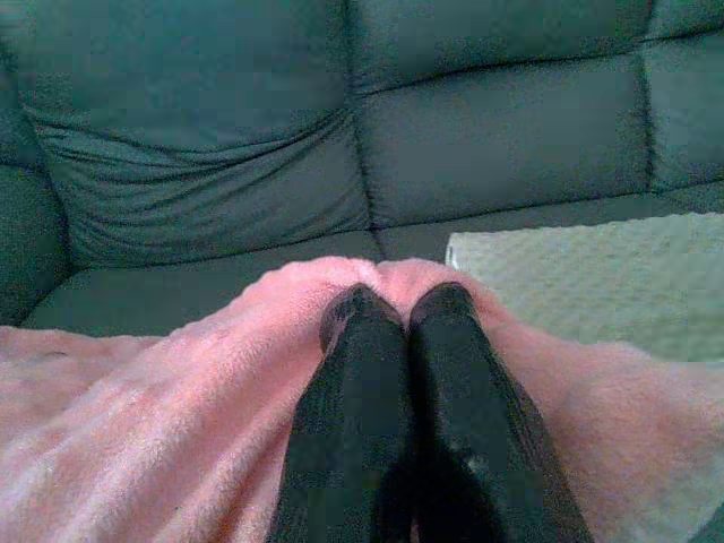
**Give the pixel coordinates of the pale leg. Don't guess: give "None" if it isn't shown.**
None

**How far back from the lens is the point at x=709, y=230?**
0.570 m

**Find the pink cloth. Give the pixel, then the depth in m. Don't guess: give "None" if it isn't shown.**
x=160, y=420, 0.083 m

